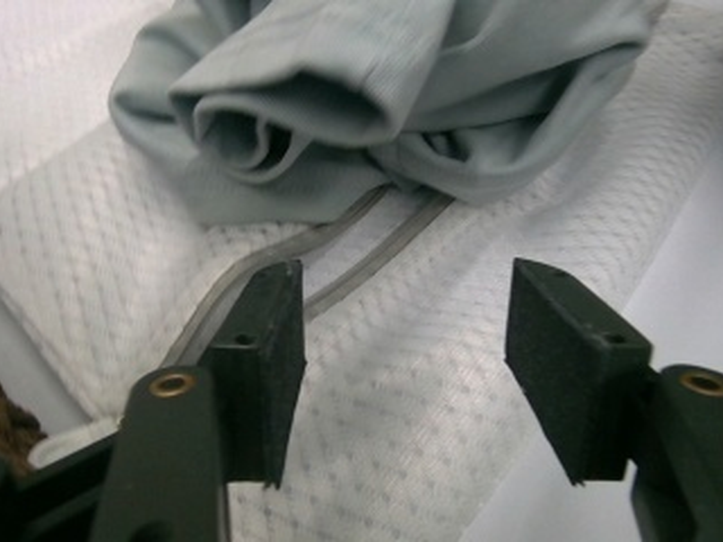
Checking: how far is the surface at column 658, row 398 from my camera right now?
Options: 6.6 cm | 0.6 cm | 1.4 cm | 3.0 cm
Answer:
6.6 cm
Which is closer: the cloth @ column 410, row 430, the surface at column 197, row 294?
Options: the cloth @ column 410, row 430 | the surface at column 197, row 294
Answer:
the cloth @ column 410, row 430
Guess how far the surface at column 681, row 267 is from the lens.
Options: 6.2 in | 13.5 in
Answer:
6.2 in
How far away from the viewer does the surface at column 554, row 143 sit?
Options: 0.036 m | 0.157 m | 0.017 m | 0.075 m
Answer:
0.157 m
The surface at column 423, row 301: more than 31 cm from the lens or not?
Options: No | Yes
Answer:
No
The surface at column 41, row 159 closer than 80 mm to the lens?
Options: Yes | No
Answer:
No
